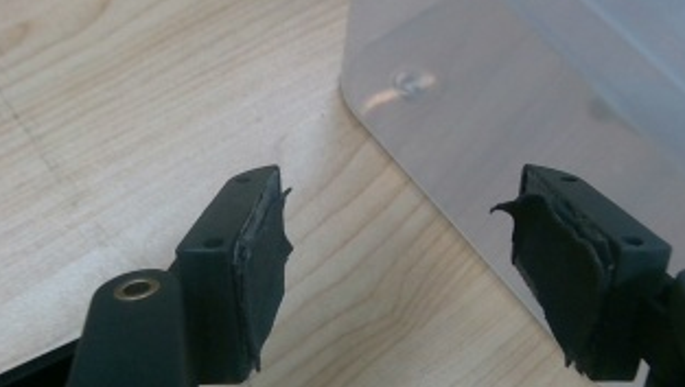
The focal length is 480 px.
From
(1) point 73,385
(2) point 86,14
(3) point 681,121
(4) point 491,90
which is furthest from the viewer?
(2) point 86,14

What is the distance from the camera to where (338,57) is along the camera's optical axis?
0.199m

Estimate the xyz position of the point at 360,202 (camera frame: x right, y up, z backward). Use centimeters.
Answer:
(0.7, -0.3, -17.4)

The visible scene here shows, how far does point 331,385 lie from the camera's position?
14.6 centimetres

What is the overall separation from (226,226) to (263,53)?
0.428ft

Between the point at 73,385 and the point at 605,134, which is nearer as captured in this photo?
the point at 73,385

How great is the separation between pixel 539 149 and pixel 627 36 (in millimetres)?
42

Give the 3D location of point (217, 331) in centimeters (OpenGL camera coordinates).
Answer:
(-2.0, -2.3, -7.8)

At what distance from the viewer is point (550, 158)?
115 mm

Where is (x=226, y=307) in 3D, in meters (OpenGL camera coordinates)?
(-0.018, -0.018, -0.077)

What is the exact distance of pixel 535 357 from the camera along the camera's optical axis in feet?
0.512

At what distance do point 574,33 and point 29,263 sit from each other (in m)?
0.164

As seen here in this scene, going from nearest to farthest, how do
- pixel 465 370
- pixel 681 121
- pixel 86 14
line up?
pixel 681 121
pixel 465 370
pixel 86 14

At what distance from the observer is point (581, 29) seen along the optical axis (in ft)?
0.279

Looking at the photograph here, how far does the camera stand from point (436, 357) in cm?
15.3

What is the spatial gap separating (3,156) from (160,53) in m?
0.066

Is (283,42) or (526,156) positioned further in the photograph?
(283,42)

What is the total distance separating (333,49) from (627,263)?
6.13 inches

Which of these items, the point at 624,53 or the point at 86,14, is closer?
the point at 624,53

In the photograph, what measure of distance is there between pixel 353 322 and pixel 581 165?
0.087m

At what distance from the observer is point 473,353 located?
15.5 cm

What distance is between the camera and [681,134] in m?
0.079

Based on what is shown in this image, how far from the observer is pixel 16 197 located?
6.36 inches
